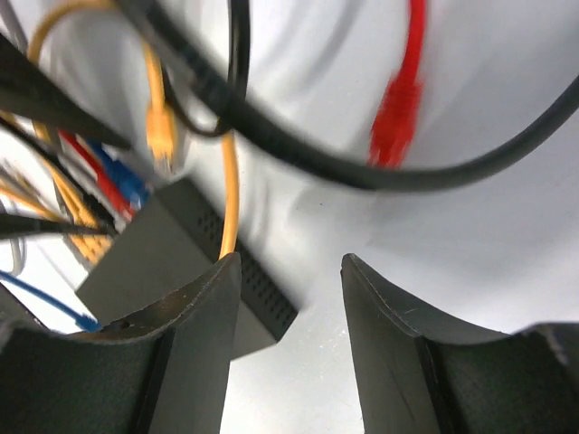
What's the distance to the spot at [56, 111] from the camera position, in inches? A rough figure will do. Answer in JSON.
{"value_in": 6}
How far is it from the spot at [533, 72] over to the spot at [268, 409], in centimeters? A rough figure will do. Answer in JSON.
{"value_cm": 27}
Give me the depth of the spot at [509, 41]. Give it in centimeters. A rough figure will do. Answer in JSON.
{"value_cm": 11}
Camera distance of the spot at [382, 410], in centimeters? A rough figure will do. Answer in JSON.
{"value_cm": 8}
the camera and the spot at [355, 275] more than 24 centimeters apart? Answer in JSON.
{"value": false}
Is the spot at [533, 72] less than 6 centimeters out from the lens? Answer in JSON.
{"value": false}
